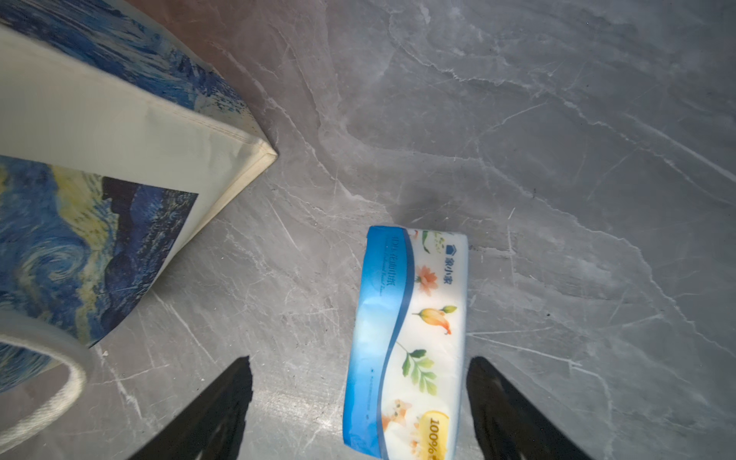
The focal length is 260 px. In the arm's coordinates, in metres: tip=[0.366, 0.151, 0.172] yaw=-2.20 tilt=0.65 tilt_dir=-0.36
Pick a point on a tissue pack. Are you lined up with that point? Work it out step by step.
Tissue pack: at (404, 382)
Where the gripper would land if lowered straight down: (384, 330)
Offset right in the picture ≈ 0.013 m
Offset up in the picture ≈ -0.028 m
Picture right, in the arm's axes = (cos(yaw), sin(yaw)) = (cos(-2.20), sin(-2.20)) = (-0.589, -0.808)
Picture up, in the arm's axes = (-sin(yaw), cos(yaw)) = (0.808, -0.589)
Move = offset right * picture right + offset up * picture up = 0.013 * (-0.589, -0.808) + (-0.028) * (0.808, -0.589) = (-0.030, 0.006) m
Goal = tip + move = (0.366, 0.151) + (-0.030, 0.006) = (0.336, 0.157) m
Length of the move = sqrt((-0.030)^2 + 0.006^2) = 0.031 m
Lined up (within 0.02 m)? 0.031 >= 0.02, so no
